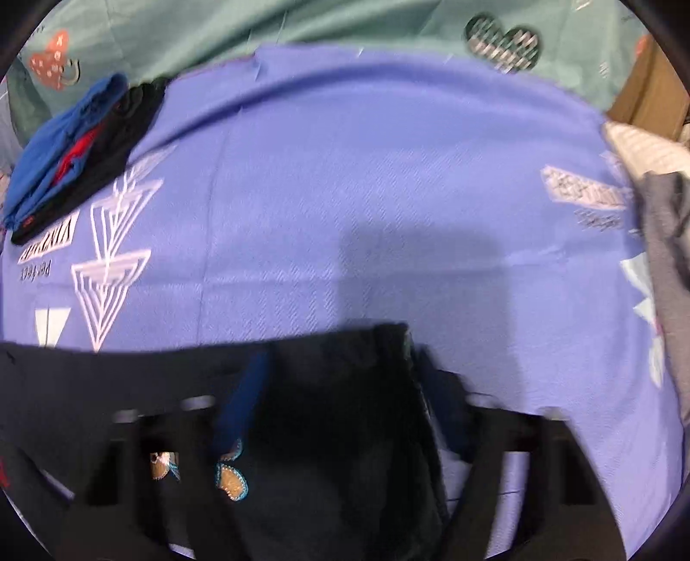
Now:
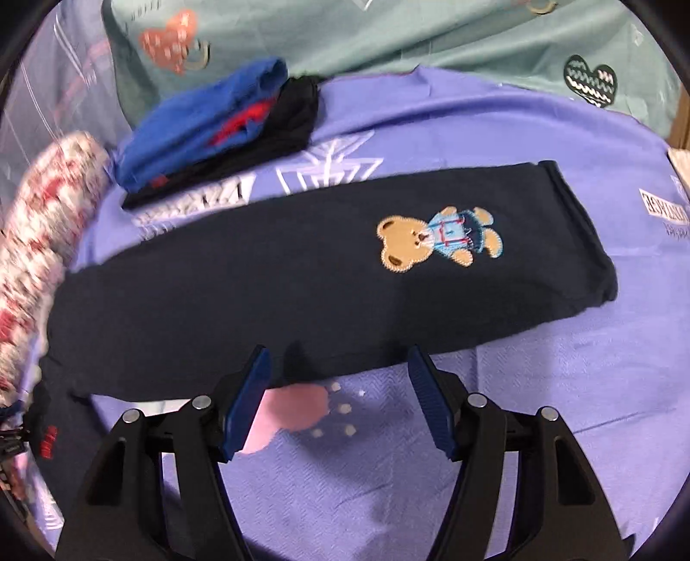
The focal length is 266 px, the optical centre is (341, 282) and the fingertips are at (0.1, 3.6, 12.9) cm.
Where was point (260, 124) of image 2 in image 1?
[84, 158]
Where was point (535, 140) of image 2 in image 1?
[385, 116]
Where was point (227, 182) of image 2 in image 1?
[65, 218]
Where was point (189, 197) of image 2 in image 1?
[46, 234]
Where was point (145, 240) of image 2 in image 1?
[22, 279]
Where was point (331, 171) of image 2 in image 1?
[121, 205]
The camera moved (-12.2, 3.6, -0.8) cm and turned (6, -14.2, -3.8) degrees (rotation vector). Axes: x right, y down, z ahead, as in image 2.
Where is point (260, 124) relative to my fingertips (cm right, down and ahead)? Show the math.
In image 1: (84, 158)
Lens distortion: too large to triangulate
Estimated depth: about 21.7 cm
Right of the camera: about -7.9 cm
Down from the camera: about -15.2 cm
Offset = (right, down, depth) - fingertips = (-7.9, -15.2, 21.7) - (0.1, 3.6, 12.9) = (-8.0, -18.8, 8.8) cm
Would the fingertips close on that exact spot? no
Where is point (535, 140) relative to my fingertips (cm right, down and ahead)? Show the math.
In image 1: (385, 116)
Lens distortion: too large to triangulate
Estimated depth: about 18.5 cm
Right of the camera: about 19.5 cm
Down from the camera: about -14.2 cm
Offset = (right, down, depth) - fingertips = (19.5, -14.2, 18.5) - (0.1, 3.6, 12.9) = (19.4, -17.8, 5.6) cm
Would the fingertips close on that exact spot? no
